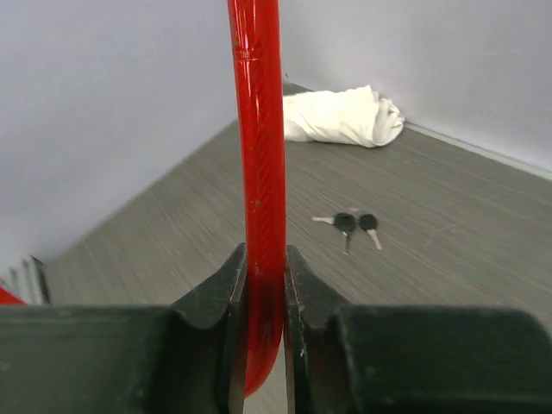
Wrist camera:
The distance from the camera to point (218, 318) comes out to 7 cm.
Between point (275, 314) and point (332, 225), the nearer to the camera turns out to be point (275, 314).
Measured from the camera, point (486, 279) is 41 cm away.
